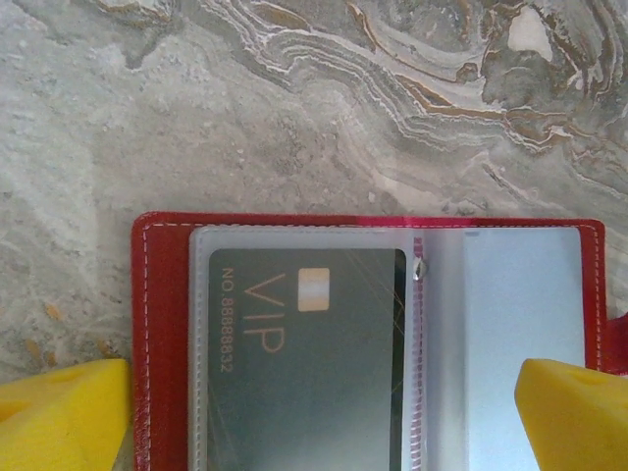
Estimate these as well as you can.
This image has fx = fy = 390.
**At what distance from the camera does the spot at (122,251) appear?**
9.4 centimeters

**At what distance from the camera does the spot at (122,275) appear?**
9.4 centimeters

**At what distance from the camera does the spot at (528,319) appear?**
12.7 centimeters

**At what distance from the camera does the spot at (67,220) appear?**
9.0 centimeters

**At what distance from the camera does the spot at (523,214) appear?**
13.9 centimeters

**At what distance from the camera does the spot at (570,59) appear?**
14.7 centimeters

